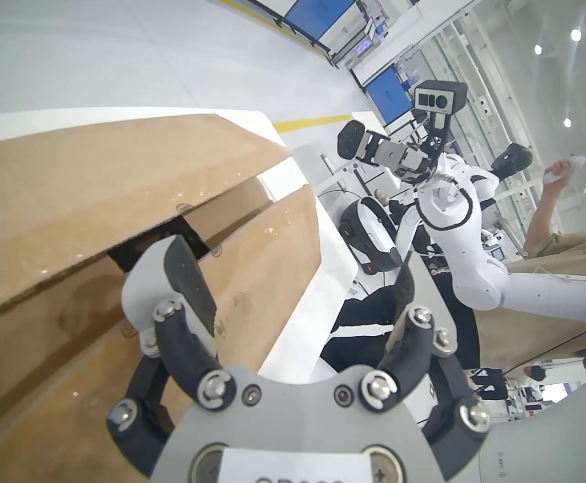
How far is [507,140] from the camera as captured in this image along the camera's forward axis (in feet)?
16.080

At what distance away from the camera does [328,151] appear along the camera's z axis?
8.839 feet

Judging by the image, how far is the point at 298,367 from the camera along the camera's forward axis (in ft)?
1.425

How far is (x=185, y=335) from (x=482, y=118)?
7354 millimetres

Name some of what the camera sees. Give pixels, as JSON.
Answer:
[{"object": "box", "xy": [92, 183]}]

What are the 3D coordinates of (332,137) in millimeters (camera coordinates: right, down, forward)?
(475, -1426, 2970)

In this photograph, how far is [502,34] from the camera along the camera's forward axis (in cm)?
412.4

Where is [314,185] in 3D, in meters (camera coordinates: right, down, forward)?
(0.164, -0.539, 2.099)

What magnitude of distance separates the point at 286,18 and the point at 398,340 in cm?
448.9

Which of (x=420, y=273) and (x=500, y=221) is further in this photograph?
(x=500, y=221)

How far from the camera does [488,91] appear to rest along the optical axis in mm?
4742

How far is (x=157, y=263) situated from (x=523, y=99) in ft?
24.714

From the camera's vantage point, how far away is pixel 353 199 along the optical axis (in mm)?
2527

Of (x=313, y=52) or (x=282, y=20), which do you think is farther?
(x=313, y=52)

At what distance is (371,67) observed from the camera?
17.287 ft

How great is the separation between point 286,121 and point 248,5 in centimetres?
181.2

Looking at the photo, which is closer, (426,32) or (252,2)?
(252,2)

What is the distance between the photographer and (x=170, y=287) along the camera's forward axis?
8.1 centimetres
